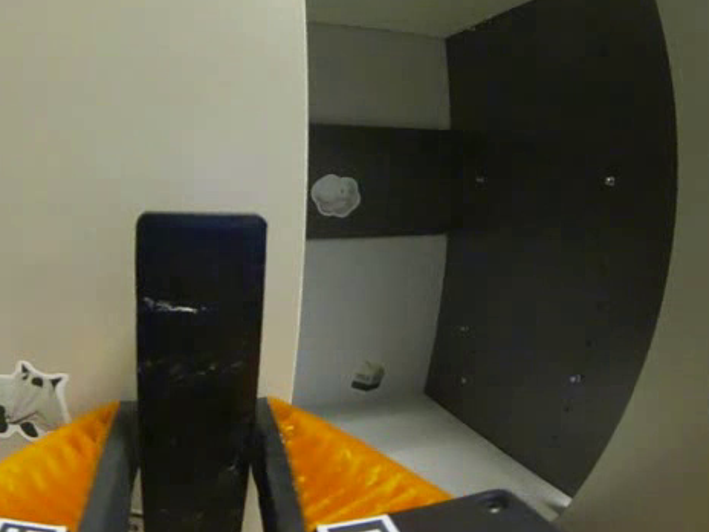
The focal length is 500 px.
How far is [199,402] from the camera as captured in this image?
0.382ft

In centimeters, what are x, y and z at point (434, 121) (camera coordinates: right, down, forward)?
(8.9, -16.1, 48.2)

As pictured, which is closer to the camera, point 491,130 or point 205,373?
point 205,373

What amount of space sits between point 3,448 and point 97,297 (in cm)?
7.9

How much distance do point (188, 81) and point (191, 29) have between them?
0.02 metres

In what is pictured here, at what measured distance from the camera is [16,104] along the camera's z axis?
108 millimetres

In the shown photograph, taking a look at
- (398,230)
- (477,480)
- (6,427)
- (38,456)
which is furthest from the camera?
(398,230)

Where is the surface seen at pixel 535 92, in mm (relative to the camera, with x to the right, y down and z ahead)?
(158, -146, 361)

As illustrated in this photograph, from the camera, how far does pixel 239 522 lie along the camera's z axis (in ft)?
0.44

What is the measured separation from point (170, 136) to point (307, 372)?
0.42 m

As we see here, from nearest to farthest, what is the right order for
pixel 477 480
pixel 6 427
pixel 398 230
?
pixel 6 427 < pixel 477 480 < pixel 398 230

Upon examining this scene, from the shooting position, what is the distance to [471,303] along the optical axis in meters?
0.49

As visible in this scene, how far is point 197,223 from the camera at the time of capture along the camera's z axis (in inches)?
4.12

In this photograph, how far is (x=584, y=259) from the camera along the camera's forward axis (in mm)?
342

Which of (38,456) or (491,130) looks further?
(491,130)

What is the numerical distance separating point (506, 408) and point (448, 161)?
282 millimetres

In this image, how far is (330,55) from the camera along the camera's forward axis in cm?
41.9

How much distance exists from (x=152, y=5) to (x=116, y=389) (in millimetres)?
139

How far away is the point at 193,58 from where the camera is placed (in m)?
0.13

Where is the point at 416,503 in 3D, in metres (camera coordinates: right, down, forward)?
(0.018, 0.058, 0.094)

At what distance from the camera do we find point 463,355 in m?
0.50

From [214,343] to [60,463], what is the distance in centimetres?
5.2

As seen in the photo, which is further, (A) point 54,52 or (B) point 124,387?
(B) point 124,387
